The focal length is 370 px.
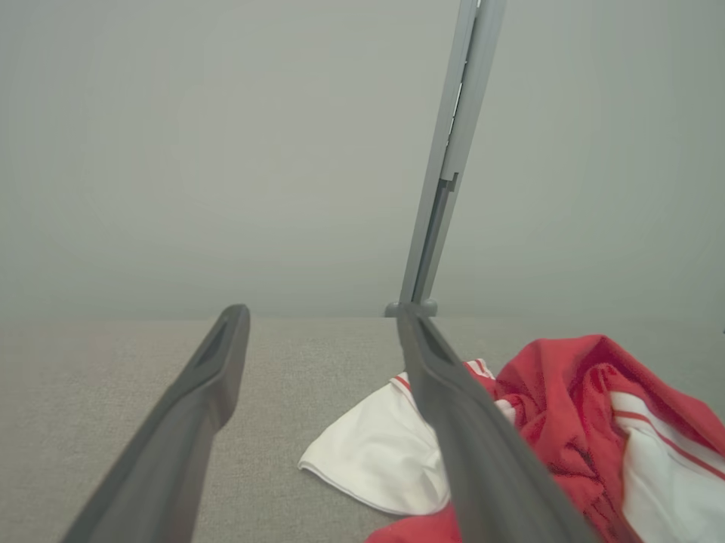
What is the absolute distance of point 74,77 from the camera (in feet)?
1.556

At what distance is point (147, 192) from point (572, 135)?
2.472ft

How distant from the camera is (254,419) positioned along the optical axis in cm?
26.7

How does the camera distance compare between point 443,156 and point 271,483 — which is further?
point 443,156

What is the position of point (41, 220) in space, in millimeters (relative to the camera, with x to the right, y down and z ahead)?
(-503, -82, 530)

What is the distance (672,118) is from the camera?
0.758 m

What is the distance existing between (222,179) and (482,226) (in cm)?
49.9

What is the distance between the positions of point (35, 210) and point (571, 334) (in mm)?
784

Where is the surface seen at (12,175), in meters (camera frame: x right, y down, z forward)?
(-0.517, -0.145, 0.495)

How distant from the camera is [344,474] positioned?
9.09 inches

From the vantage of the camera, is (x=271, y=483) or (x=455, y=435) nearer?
(x=455, y=435)

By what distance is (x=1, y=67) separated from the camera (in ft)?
1.451

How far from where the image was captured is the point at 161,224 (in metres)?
0.586

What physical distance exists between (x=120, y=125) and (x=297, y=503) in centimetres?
56.3

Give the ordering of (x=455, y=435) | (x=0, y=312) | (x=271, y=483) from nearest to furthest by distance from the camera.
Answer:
(x=455, y=435) < (x=271, y=483) < (x=0, y=312)

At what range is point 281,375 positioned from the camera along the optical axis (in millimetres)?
322

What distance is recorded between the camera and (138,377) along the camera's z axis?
295 mm

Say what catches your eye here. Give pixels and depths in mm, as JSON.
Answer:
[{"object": "garment", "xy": [601, 422], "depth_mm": 211}]
